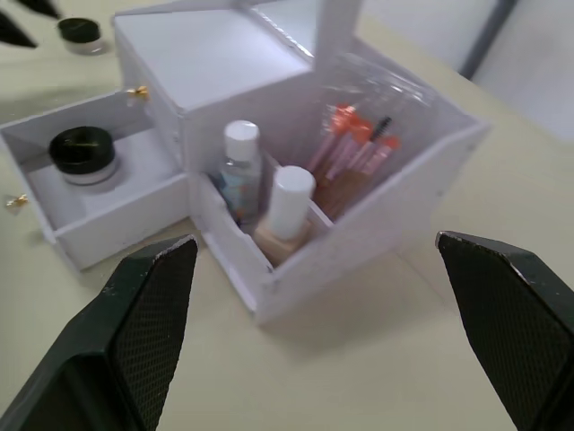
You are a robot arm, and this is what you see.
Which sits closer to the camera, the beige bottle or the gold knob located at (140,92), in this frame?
The beige bottle, it seems.
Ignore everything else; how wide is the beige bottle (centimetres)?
Best guess: 3.0cm.
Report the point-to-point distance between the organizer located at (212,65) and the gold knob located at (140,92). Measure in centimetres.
Close to 6.5cm.
